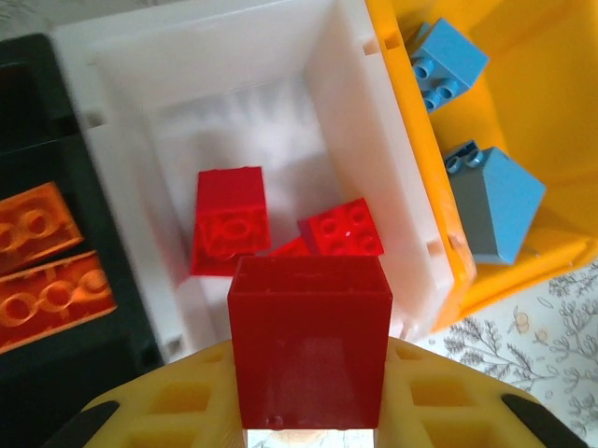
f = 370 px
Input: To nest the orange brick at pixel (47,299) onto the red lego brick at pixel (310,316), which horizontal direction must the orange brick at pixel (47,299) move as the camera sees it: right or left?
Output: Right.
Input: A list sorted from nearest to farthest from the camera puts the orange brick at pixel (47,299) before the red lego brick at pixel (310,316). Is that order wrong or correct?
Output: Wrong.
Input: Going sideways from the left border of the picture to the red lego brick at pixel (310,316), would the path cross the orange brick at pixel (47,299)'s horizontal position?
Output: Yes.
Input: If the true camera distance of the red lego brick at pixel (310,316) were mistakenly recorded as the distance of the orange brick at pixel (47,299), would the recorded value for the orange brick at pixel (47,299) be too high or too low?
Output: Too low.
